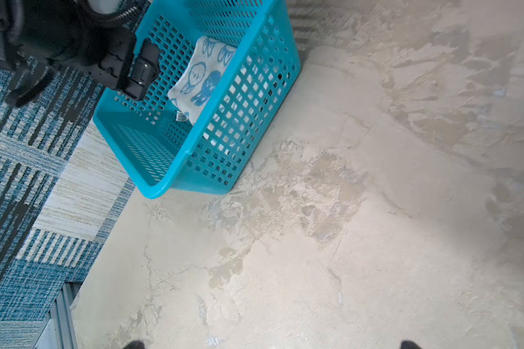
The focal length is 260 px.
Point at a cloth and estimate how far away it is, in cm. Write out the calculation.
Pixel: (190, 93)
Endpoints: (180, 110), (219, 41)
Apparent size = √((219 - 180)² + (110 - 41)²) = 79 px
True size ≈ 13.1 cm
Distance from the camera = focal length × true size / apparent size = 260 × 13.1 / 79 = 43.1 cm
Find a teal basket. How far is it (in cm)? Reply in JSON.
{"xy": [223, 18], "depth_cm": 39.5}
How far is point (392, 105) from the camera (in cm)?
25.7
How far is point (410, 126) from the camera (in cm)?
24.1
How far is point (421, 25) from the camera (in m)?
0.265
